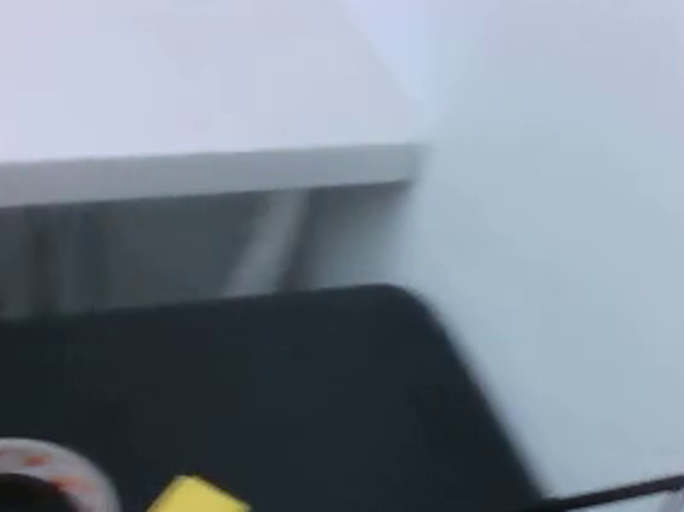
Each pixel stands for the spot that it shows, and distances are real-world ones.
Going straight from point x=201, y=66 to point x=600, y=165 covers 301 millimeters.
The distance separating point x=576, y=131 and point x=375, y=37 is roughly 257 millimeters.
Measured from the camera, the closer of point x=576, y=131 and point x=375, y=37 is point x=576, y=131.
The depth of point x=201, y=66 is 1009 millimeters.
Point x=245, y=300 is at a depth of 900 millimeters.
